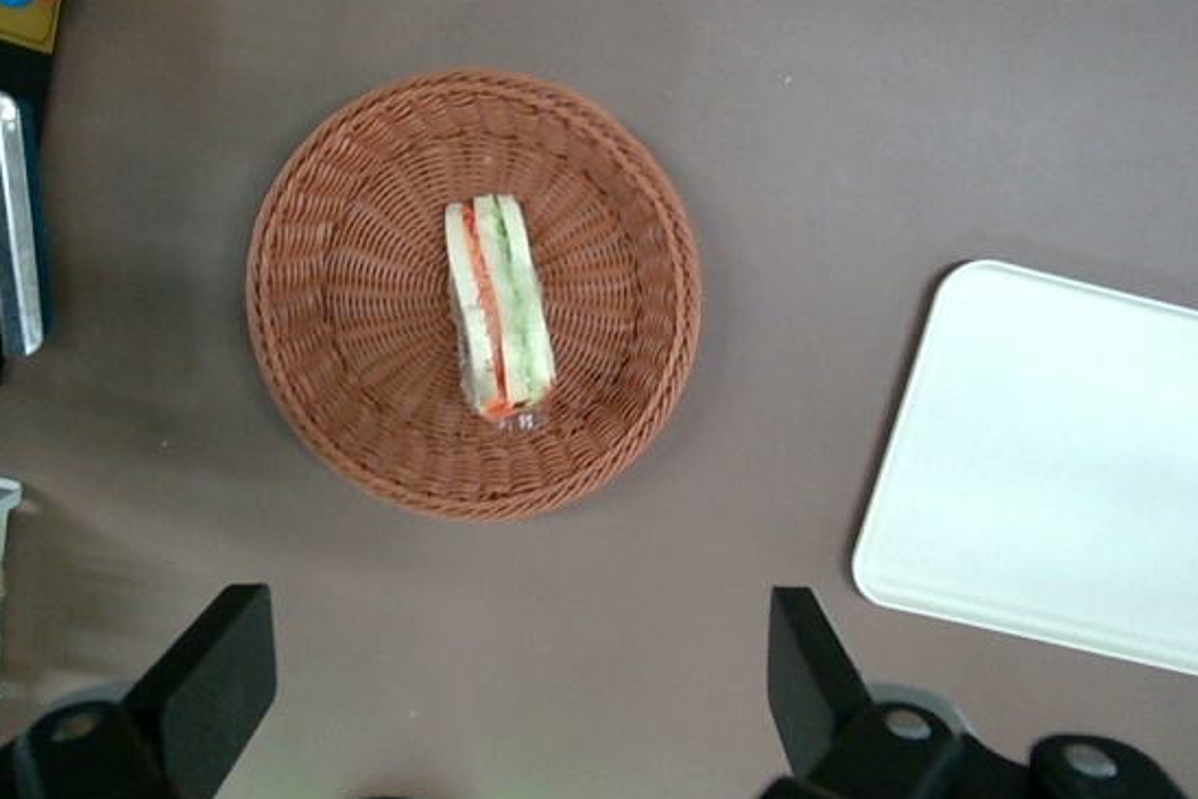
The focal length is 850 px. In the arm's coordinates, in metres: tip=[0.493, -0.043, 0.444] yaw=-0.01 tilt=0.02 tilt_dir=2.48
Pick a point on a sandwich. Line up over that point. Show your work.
Sandwich: at (496, 308)
Spot straight below the gripper: (579, 308)
Error right in the picture ~ -0.047 m
Error up in the picture ~ 0.012 m
Picture right, in the arm's axes = (cos(yaw), sin(yaw)) = (cos(-0.01), sin(-0.01)) = (1.000, -0.010)
Picture up, in the arm's axes = (-sin(yaw), cos(yaw)) = (0.010, 1.000)
Move = error right * picture right + error up * picture up = -0.047 * (1.000, -0.010) + 0.012 * (0.010, 1.000) = (-0.047, 0.012) m
New position = tip + move = (0.493, -0.043) + (-0.047, 0.012) = (0.446, -0.031) m
Distance to move = sqrt((-0.047)**2 + 0.012**2) = 0.049 m
Lined up to begin with (within 0.02 m)? 0.049 >= 0.02, so no
